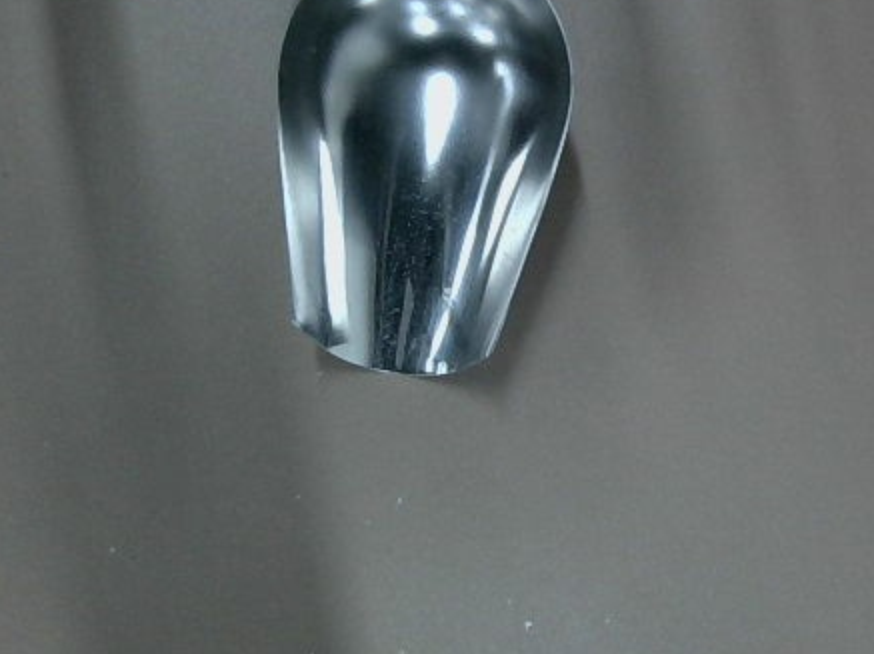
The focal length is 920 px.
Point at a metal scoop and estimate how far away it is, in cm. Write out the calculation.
Pixel: (425, 57)
Edge pixels: (281, 108), (569, 108)
Apparent span = 569 - 281 = 288 px
Physical span ≈ 9.3 cm
Distance from the camera = focal length · physical span / apparent span = 920 · 9.3 / 288 = 29.7 cm
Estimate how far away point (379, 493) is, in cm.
33.3
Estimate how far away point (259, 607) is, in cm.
32.9
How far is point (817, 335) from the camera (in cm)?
34.6
